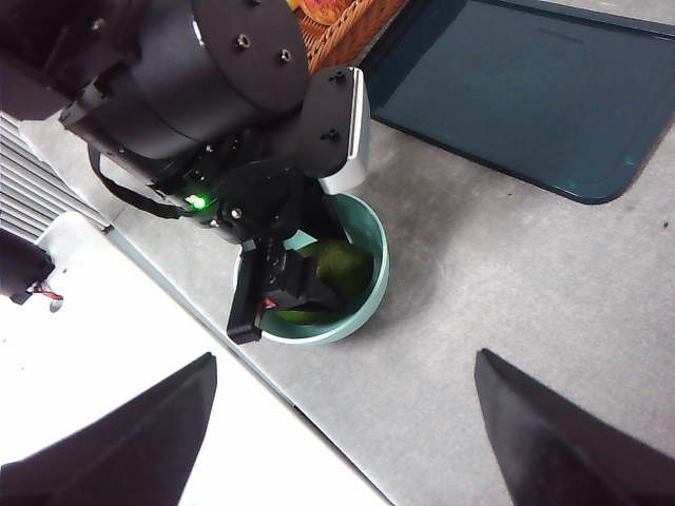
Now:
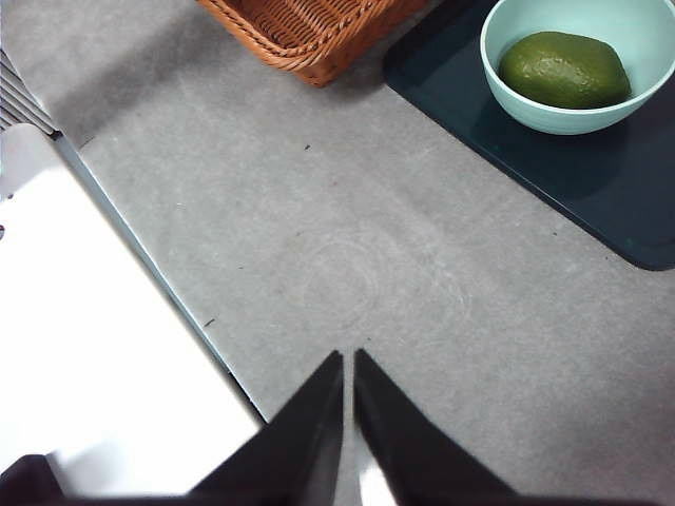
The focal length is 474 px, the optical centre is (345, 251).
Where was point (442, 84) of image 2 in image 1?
[395, 98]
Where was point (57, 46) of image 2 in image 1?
[85, 146]
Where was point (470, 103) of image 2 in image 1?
[421, 107]
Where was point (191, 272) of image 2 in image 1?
[215, 297]
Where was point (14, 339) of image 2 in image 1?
[82, 385]
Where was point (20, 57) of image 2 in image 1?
[58, 161]
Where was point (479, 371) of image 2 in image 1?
[465, 322]
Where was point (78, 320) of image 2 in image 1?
[131, 357]
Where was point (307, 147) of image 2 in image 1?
hidden
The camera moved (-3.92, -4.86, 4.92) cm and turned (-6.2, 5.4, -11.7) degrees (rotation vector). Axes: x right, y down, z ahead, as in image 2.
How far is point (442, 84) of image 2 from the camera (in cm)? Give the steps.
In image 1: (395, 98)
Lens distortion: small
Corrected for the turn = (395, 98) rotated by (6.2, -5.4, 11.7) degrees = (388, 50)
Parallax in x = 388 - 442 = -54 px
Pixels from centre = 388 - 345 = 43 px
Depth = (focal length * move right - pixels from centre * move ahead) / parallax = (474 * (-3.92) - 43 * 4.92) / (-54) = (-1858.08 - 211.56) / (-54) = -2069.64 / (-54) = 38.3 cm
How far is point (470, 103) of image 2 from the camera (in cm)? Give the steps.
In image 1: (421, 107)
Lens distortion: small
Corrected for the turn = (421, 107) rotated by (6.2, -5.4, 11.7) degrees = (411, 66)
Parallax in x = 411 - 470 = -59 px
Pixels from centre = 411 - 345 = 66 px
Depth = (focal length * move right - pixels from centre * move ahead) / parallax = (474 * (-3.92) - 66 * 4.92) / (-59) = (-1858.08 - 324.72) / (-59) = -2182.8 / (-59) = 37.0 cm
